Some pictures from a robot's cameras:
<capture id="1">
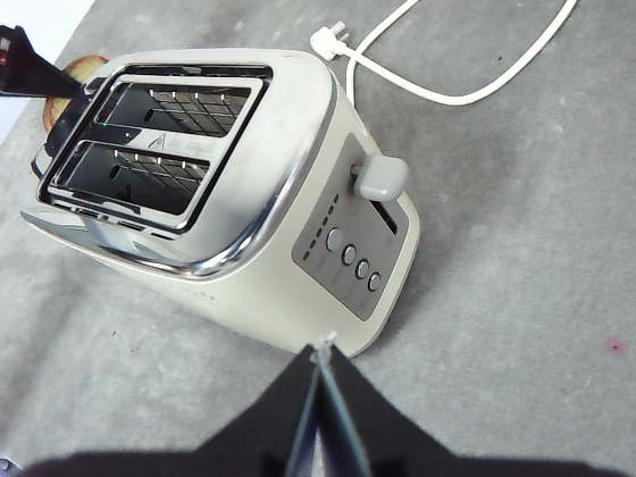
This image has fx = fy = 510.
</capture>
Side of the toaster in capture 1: left.
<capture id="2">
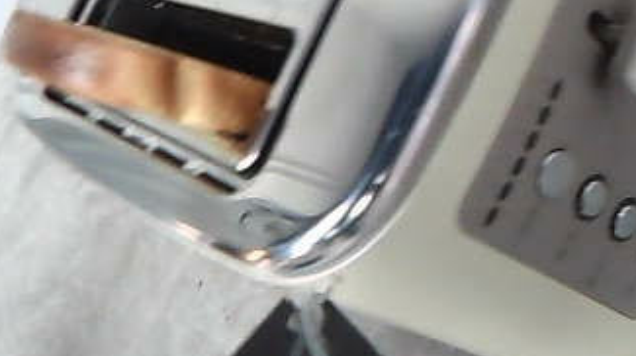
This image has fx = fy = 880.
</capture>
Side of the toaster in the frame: right.
